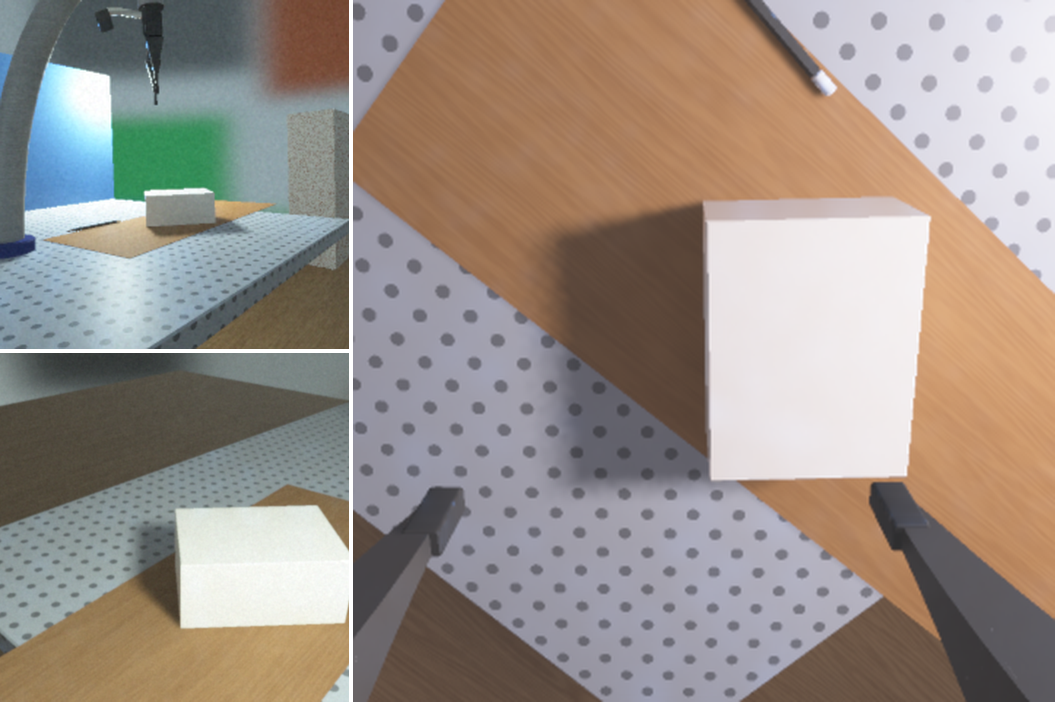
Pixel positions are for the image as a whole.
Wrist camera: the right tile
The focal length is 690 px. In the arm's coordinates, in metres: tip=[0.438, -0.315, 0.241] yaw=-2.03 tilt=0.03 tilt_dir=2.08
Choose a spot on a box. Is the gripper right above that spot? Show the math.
Box: at (812, 337)
Going straight down, the gripper lands at: (676, 252)
Error right in the image ≈ 0.075 m
Error up in the image ≈ -0.032 m
Image right, in the arm's axes = (cos(yaw), sin(yaw)) = (cos(-2.03), sin(-2.03)) = (-0.443, -0.896)
Image up, in the arm's axes = (-sin(yaw), cos(yaw)) = (0.896, -0.443)
Move = error right * image right + error up * image up = 0.075 * (-0.443, -0.896) + (-0.032) * (0.896, -0.443) = (-0.062, -0.053) m
Target = tip + move = (0.438, -0.315) + (-0.062, -0.053) = (0.376, -0.368) m
Distance to move = sqrt((-0.062)^2 + (-0.053)^2) = 0.082 m
Lined up (within 0.02 m)? 0.082 >= 0.02, so no
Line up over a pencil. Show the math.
Pencil: at (763, 12)
Going straight down, the gripper lands at: (676, 252)
Error right in the image ≈ 0.050 m
Error up in the image ≈ 0.138 m
Image right, in the arm's axes = (cos(yaw), sin(yaw)) = (cos(-2.03), sin(-2.03)) = (-0.443, -0.896)
Image up, in the arm's axes = (-sin(yaw), cos(yaw)) = (0.896, -0.443)
Move = error right * image right + error up * image up = 0.050 * (-0.443, -0.896) + 0.138 * (0.896, -0.443) = (0.101, -0.106) m
Target = tip + move = (0.438, -0.315) + (0.101, -0.106) = (0.539, -0.421) m
Distance to move = sqrt(0.101^2 + (-0.106)^2) = 0.146 m
Already lined up (within 0.02 m)? 0.146 >= 0.02, so no
